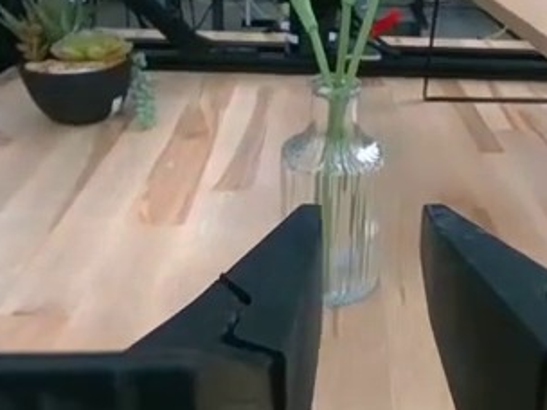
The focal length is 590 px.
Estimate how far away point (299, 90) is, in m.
0.651
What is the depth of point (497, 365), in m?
0.070
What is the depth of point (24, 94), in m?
0.608
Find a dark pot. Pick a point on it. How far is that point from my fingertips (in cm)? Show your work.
Where the fingertips would meet: at (386, 234), depth ≈ 10.9 cm
Dark pot: at (74, 96), depth ≈ 52.2 cm
Forward = object depth - fingertip depth = 52.2 - 10.9 = 41.3 cm
Right of the fingertips ≈ -23.9 cm
Down from the fingertips ≈ -5.3 cm
Total distance = √(forward² + right² + down²) = √(41.3² + (-23.9)² + (-5.3)²) = 48.0 cm
